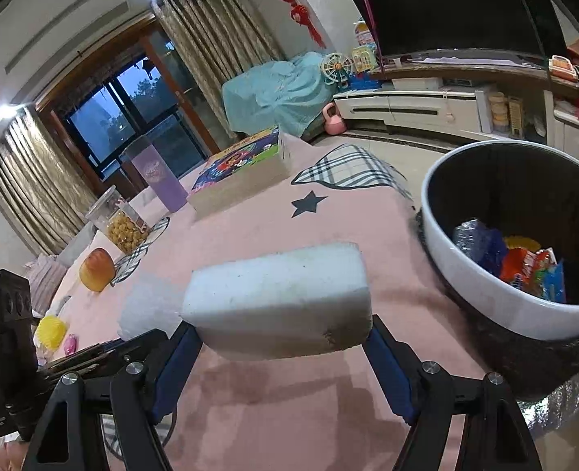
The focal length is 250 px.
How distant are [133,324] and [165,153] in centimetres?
406.8

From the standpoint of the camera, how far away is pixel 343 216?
24.8 cm

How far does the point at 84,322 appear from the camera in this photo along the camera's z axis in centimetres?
35.8

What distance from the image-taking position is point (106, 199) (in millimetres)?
449

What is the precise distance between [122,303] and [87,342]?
0.362 feet

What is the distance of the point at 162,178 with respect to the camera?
1.652ft

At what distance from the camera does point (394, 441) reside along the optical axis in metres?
0.087

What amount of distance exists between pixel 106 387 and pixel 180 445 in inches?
5.12

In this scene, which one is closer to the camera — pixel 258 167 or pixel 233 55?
pixel 258 167

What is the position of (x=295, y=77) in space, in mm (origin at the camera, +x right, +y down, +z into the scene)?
(59, -1283, 1750)

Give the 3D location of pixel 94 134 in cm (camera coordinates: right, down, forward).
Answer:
(-303.8, -165.0, 281.2)

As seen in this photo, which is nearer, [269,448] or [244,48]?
[269,448]

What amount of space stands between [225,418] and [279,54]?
10.152ft

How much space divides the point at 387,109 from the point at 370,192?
1.423 metres

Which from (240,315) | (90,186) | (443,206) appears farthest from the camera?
(90,186)

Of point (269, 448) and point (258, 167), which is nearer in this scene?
point (269, 448)

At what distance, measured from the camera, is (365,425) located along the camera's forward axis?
4.00 inches

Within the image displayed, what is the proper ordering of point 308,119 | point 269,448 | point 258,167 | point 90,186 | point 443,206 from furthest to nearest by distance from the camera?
1. point 90,186
2. point 308,119
3. point 258,167
4. point 443,206
5. point 269,448

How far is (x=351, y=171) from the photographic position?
0.306 metres

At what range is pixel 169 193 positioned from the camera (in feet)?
1.719

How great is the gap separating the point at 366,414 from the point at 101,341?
1.246ft

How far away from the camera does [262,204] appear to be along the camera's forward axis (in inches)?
13.71

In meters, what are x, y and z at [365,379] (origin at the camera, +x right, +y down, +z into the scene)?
(0.045, 0.082, 0.123)
